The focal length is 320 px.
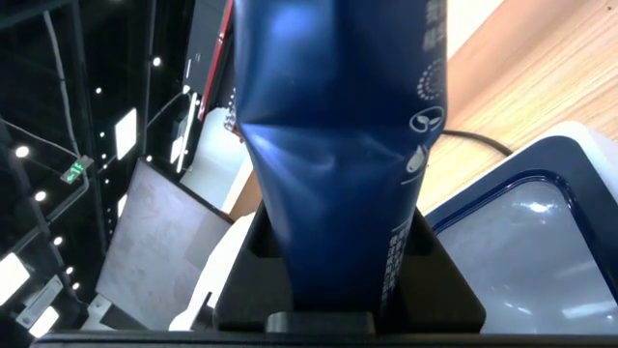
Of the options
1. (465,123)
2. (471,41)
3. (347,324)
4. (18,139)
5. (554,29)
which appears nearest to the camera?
(347,324)

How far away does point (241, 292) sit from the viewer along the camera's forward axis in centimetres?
7.0

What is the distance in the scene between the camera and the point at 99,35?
8.155 ft

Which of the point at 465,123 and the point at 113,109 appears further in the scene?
the point at 113,109

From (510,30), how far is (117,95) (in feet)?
10.805

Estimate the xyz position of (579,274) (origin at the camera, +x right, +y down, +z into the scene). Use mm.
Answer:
(69, 26, 81)

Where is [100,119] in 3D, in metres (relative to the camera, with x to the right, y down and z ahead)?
(-1.874, -0.480, 2.822)

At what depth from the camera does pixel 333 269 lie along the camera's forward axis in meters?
0.062

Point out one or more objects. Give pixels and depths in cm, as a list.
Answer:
- blue pouch [337, 145]: 5.1 cm

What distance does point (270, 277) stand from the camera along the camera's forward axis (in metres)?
0.074

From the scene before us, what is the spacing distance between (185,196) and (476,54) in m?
0.521

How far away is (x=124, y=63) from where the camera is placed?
9.216 ft

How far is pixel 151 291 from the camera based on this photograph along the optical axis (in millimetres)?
724

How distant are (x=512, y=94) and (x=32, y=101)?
297.1cm

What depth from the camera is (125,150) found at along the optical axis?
325.9 cm

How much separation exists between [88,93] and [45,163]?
65.9cm

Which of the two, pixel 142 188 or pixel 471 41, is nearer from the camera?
pixel 471 41

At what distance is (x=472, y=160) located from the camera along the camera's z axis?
0.250 metres
